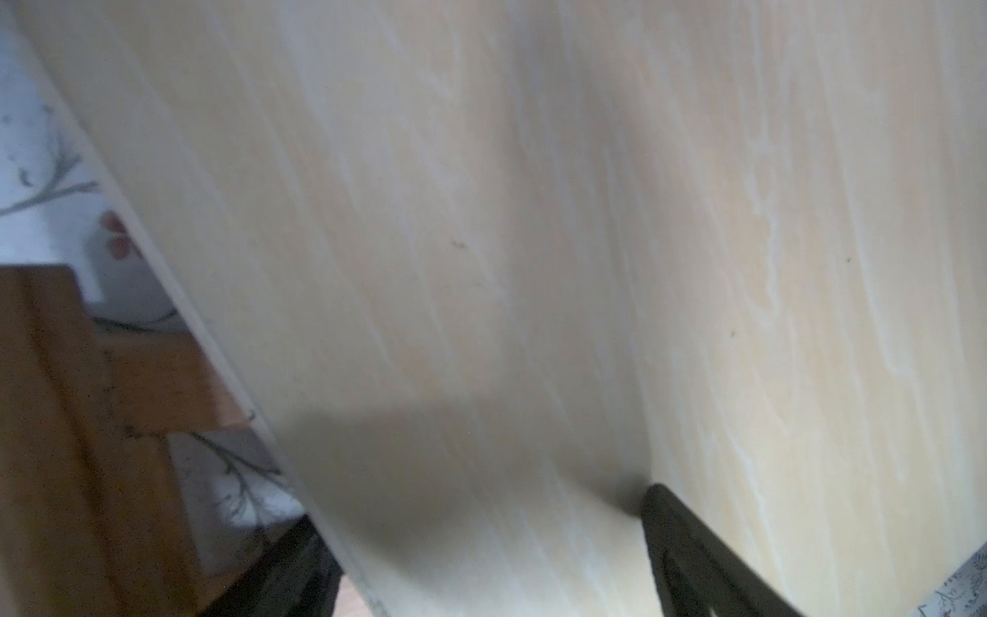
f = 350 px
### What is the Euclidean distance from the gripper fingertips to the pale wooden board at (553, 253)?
Roughly 65 mm.

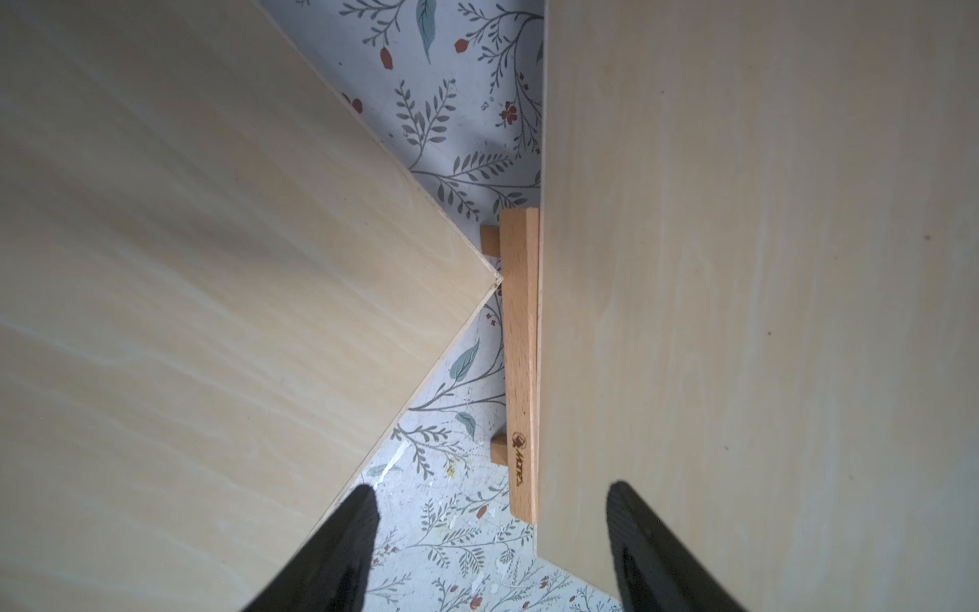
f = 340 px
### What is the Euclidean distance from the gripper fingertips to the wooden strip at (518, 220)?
Roughly 132 mm.

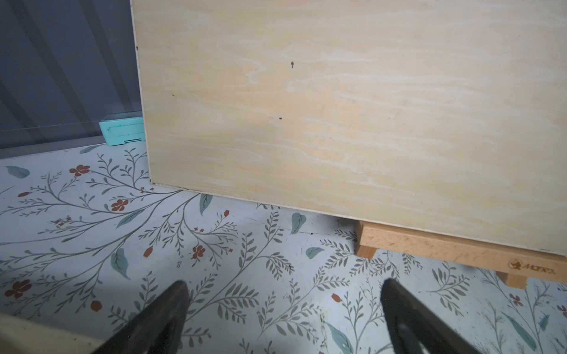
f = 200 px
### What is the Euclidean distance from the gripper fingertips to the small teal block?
Roughly 293 mm.

